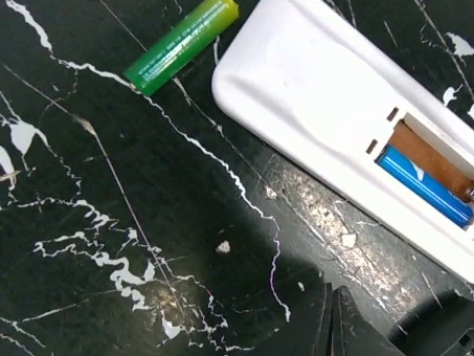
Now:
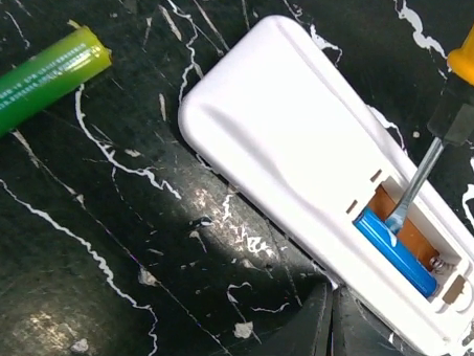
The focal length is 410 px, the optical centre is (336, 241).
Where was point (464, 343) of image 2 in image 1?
out of view
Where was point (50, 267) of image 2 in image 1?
[201, 183]
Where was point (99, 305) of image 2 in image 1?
[237, 214]
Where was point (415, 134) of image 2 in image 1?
out of view
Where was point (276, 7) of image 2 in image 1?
out of view
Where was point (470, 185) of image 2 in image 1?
out of view
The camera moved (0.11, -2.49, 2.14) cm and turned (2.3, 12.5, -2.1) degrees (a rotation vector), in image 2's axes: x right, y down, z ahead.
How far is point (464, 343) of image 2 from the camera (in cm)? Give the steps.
Match in image 1: out of view, so can't triangulate
Estimated depth ≈ 19.0 cm
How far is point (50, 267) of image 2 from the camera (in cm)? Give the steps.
Match in image 1: (201, 183)
Lens distortion: small
Without the rotation = (201, 183) rotated by (-2.3, -12.5, 2.1) degrees = (96, 188)
Parallax in y = 188 - 267 = -79 px
Pixels from centre = 188 - 241 = -53 px
Depth = (focal length · move down - pixels from centre · move ahead) / parallax = (410 · (-2.49) - (-53) · 2.14) / (-79) = (-1020.9 - (-113.42)) / (-79) = -907.48 / (-79) = 11.5 cm
